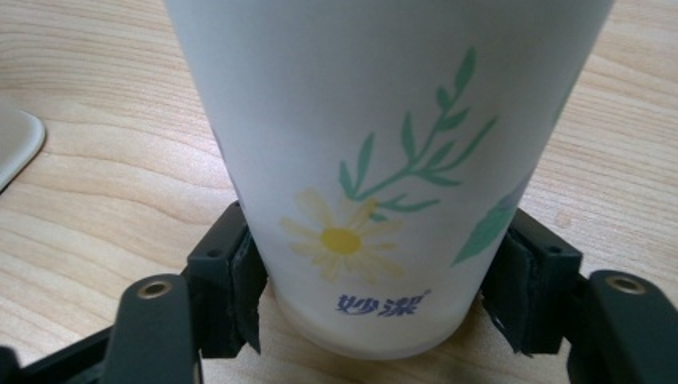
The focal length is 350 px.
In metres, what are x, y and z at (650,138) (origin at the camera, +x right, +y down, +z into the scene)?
(0.112, -0.019, 0.123)

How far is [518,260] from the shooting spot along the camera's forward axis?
0.072m

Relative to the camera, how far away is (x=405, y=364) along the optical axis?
0.095 meters

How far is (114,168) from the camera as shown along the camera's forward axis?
0.130 metres

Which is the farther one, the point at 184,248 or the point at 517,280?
the point at 184,248

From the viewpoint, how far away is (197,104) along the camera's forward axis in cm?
14.3

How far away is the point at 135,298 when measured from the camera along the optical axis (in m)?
0.061

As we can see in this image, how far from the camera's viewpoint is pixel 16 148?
13.0cm

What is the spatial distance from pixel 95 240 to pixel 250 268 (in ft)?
0.249

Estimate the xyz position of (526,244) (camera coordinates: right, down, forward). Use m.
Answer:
(0.040, 0.011, 0.072)

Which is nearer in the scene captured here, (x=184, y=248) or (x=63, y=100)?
(x=184, y=248)

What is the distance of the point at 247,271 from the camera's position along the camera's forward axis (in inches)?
2.90

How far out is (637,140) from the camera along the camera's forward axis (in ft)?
0.403

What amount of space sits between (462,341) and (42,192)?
0.154 meters

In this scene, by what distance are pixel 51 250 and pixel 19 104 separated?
0.078 meters

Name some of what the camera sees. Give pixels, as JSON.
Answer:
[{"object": "cup", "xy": [384, 160]}]

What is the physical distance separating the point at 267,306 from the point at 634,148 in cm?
13.6

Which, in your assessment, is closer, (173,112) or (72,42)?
(173,112)
